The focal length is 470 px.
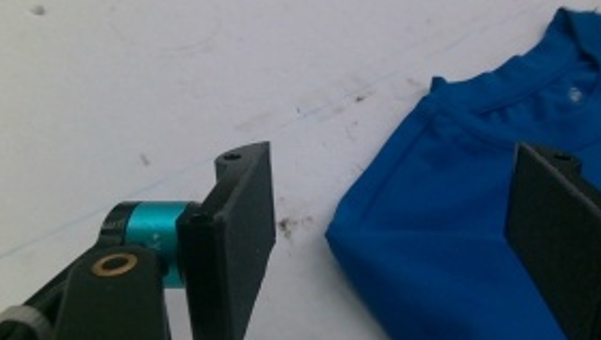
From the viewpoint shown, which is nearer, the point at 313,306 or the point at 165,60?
the point at 313,306

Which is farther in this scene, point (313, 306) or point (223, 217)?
point (313, 306)

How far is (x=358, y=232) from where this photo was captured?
0.162m

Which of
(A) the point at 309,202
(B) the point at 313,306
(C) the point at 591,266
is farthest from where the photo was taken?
(A) the point at 309,202

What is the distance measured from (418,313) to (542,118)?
0.411 feet

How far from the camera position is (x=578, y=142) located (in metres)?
0.207

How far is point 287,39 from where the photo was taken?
234 millimetres

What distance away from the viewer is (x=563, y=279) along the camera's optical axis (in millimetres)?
82

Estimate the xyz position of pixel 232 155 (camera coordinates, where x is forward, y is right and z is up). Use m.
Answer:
(0.108, -0.015, 0.003)

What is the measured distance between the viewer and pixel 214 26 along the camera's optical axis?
0.766 feet

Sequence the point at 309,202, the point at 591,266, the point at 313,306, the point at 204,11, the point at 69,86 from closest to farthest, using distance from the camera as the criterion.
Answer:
the point at 591,266 → the point at 313,306 → the point at 309,202 → the point at 69,86 → the point at 204,11

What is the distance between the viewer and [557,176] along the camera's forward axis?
87mm

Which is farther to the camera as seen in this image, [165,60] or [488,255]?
[165,60]

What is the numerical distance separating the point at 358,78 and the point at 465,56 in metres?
0.067

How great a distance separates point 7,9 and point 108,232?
18.7 centimetres

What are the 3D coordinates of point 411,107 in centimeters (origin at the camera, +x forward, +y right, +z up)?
(21.5, 5.3, 2.9)

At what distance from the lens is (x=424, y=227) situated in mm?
169

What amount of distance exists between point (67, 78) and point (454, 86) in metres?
0.172

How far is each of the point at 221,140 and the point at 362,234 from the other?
0.069 meters

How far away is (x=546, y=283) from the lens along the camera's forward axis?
88 millimetres

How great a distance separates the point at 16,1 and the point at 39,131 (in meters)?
0.084

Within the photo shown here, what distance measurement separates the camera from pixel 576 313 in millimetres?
77

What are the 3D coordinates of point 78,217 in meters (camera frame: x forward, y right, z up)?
(0.163, -0.073, -0.016)
